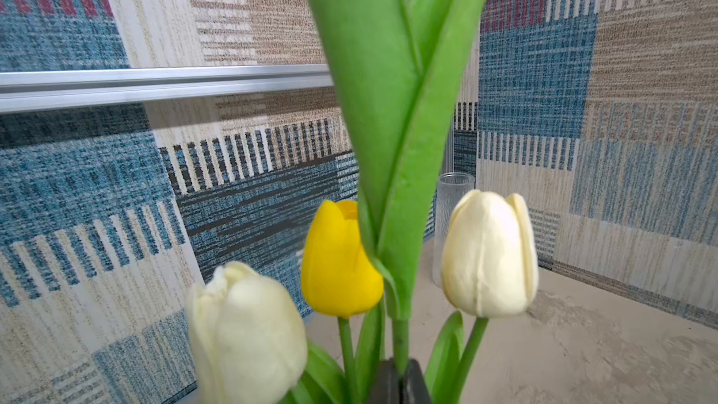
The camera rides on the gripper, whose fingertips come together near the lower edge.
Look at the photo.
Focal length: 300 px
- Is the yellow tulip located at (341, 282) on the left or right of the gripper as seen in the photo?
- Easy: left.
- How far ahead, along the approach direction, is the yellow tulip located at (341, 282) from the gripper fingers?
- Roughly 2.6 cm ahead of the tips.
